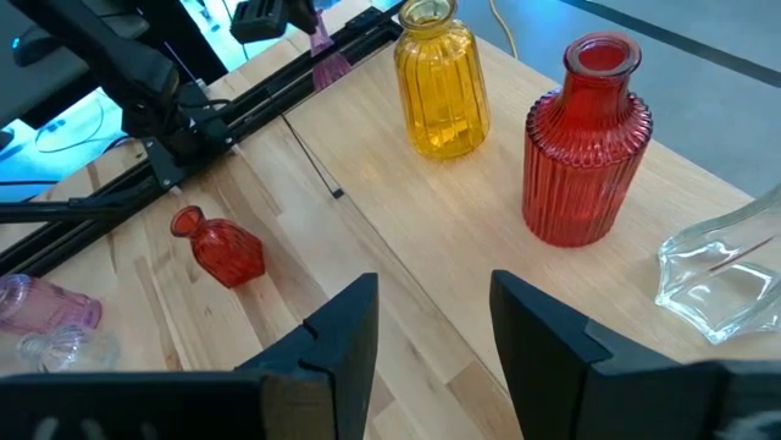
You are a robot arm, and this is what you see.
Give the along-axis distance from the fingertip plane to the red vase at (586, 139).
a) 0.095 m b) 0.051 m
a
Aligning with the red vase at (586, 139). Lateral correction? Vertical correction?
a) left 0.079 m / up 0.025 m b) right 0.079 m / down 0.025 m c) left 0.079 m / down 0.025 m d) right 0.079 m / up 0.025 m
d
